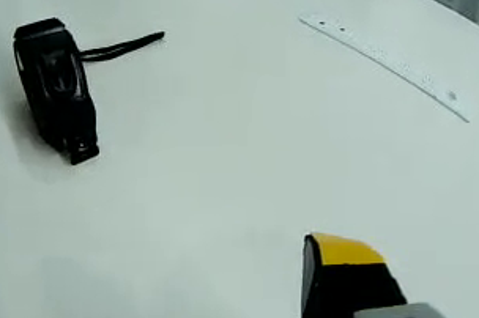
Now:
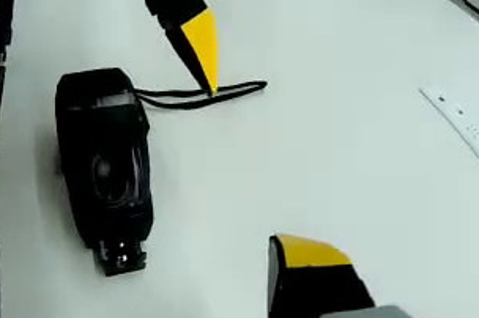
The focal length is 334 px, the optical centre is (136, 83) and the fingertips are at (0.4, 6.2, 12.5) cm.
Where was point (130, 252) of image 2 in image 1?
[86, 139]
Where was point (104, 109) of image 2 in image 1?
[49, 35]
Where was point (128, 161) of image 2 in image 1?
[70, 64]
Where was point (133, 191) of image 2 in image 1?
[76, 87]
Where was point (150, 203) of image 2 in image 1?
[91, 103]
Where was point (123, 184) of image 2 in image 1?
[69, 77]
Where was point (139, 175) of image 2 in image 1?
[79, 78]
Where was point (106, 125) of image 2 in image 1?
[51, 45]
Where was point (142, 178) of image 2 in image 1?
[82, 81]
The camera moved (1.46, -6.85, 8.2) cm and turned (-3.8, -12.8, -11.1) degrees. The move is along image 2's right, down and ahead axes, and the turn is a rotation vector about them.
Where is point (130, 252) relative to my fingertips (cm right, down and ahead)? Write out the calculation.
In image 1: (86, 139)
Lens distortion: too large to triangulate
Depth ≈ 16.5 cm
Right of the camera ≈ -0.3 cm
Down from the camera ≈ 9.2 cm
From the fingertips = (right, down, depth) - fingertips = (-0.3, 9.2, 16.5) - (0.4, 6.2, 12.5) = (-0.7, 3.0, 4.0) cm
Between the fingers? no
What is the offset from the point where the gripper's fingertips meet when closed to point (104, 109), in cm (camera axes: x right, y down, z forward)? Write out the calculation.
In image 1: (49, 35)
Lens distortion: small
Corrected for the turn = (49, 35) rotated by (3.8, 12.8, 11.1) degrees = (137, 5)
Disparity in y = 5 - 109 = -104 px
Pixels from centre = 5 - 83 = -78 px
Depth = (focal length × move down - pixels from centre × move ahead) / disparity = (334 × (-6.85) - (-78) × 8.2) / (-104) = (-2287.9 - (-639.6)) / (-104) = -1648.3 / (-104) = 15.8 cm
Right of the camera = (x - centre x) × depth / focal length = (104 - 136) × 15.8 / 334 = -1.5 cm
Down from the camera = (y - centre y) × depth / focal length = (109 - 83) × 15.8 / 334 = 1.2 cm
From the fingertips = (right, down, depth) - fingertips = (-1.5, 1.2, 15.8) - (0.4, 6.2, 12.5) = (-1.9, -5.0, 3.3) cm
Between the fingers? no
